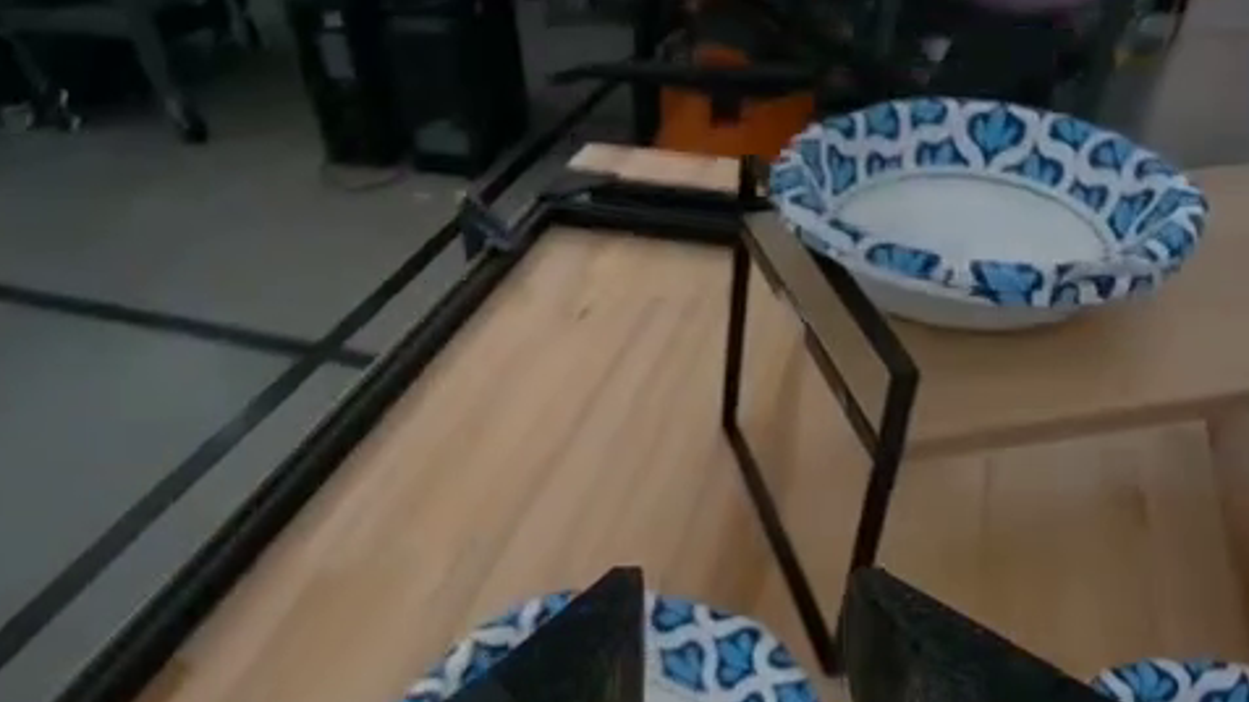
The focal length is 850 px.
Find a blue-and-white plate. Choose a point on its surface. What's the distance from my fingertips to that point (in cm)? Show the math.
Where the fingertips would meet: at (759, 615), depth ≈ 11.0 cm
Blue-and-white plate: at (1004, 218), depth ≈ 42.6 cm
Forward = object depth - fingertip depth = 42.6 - 11.0 = 31.6 cm
Right of the fingertips ≈ 15.3 cm
Down from the fingertips ≈ -14.5 cm
Distance = √(forward² + right² + down²) = √(31.6² + 15.3² + (-14.5)²) = 38.0 cm
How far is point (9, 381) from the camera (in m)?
2.06
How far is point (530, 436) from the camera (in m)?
0.56
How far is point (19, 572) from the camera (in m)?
1.59
